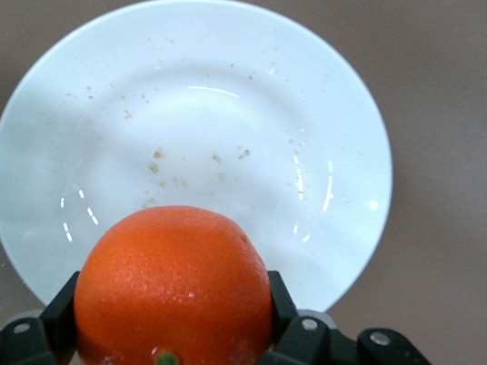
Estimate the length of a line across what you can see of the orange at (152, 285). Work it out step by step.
Actual size ≈ 7.0 cm
Opposite edges: (76, 285), (269, 285)
Size in the image = 269 - 76 = 193 px
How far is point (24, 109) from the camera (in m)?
0.182
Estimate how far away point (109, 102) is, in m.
0.199
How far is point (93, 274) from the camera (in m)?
0.122
